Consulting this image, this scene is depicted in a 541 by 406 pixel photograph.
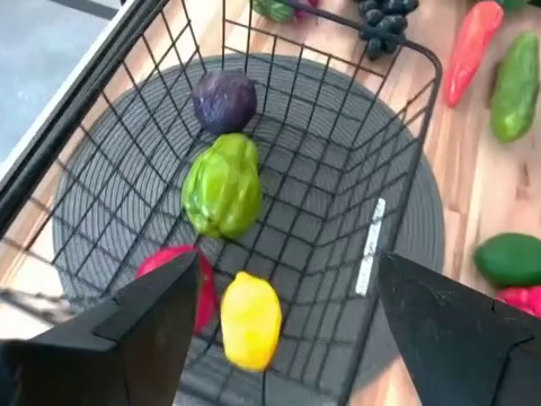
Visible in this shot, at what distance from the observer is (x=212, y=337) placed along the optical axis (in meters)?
0.299

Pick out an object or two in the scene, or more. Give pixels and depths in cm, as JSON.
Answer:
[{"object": "lemon", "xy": [251, 321], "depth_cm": 26.4}, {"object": "green pepper", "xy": [224, 187], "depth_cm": 28.8}, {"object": "purple onion", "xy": [224, 100], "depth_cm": 33.0}]

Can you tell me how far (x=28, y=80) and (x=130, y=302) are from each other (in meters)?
1.724

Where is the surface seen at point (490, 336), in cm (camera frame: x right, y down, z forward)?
(3.9, 2.3, 6.4)

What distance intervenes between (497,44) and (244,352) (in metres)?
0.477

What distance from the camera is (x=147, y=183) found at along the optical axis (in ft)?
1.155

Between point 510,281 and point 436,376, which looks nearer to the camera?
point 436,376

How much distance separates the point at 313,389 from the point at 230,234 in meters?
0.140

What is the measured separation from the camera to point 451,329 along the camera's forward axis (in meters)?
0.074

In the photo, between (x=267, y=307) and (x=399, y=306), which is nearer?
(x=399, y=306)

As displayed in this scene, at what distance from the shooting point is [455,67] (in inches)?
16.58

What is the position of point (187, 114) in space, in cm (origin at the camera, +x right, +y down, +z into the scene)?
(-8.8, -9.4, 38.7)

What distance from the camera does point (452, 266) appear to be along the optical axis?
339mm

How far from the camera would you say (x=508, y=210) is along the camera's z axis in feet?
1.200

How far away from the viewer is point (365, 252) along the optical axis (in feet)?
1.106

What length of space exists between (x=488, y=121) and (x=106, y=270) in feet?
1.396

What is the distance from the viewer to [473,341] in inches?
2.68

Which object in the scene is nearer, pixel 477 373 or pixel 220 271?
pixel 477 373
